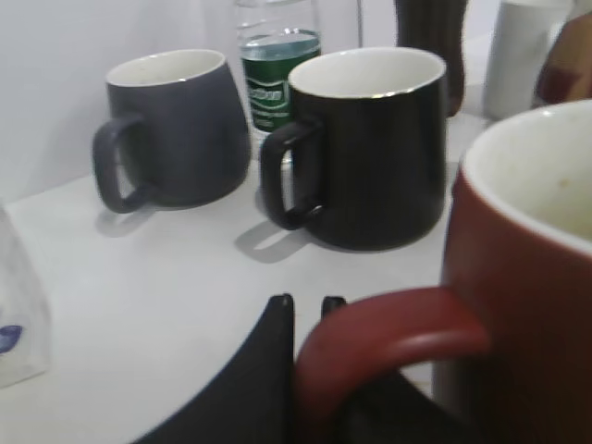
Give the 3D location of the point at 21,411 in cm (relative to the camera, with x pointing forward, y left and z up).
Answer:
(18.4, 11.1, -8.2)

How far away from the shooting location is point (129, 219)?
299 mm

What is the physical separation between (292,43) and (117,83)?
0.375ft

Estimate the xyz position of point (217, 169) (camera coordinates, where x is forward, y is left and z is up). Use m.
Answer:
(0.295, 0.051, 0.024)

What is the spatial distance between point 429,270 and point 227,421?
181 mm

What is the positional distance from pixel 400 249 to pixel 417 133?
2.50 inches

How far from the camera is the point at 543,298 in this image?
66mm

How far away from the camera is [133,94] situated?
0.867ft

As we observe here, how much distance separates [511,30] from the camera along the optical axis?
0.333 m

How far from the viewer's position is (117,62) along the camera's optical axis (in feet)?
1.127

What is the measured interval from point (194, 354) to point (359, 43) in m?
0.389

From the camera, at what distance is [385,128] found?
0.698 ft

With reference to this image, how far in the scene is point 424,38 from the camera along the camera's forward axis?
13.71 inches

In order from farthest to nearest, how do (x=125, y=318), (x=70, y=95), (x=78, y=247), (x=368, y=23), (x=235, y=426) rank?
1. (x=368, y=23)
2. (x=70, y=95)
3. (x=78, y=247)
4. (x=125, y=318)
5. (x=235, y=426)

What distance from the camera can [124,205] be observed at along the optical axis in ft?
0.877

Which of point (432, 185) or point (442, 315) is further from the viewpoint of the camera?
point (432, 185)

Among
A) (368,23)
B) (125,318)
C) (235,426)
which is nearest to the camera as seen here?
(235,426)

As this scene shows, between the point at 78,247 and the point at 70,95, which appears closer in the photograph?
the point at 78,247

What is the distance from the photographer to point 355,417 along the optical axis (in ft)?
0.220

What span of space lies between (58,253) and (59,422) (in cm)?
12.1

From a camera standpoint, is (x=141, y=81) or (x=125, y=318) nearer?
(x=125, y=318)

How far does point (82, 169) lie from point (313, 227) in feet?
0.682

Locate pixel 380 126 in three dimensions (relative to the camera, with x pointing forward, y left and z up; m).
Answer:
(0.212, -0.039, 0.037)
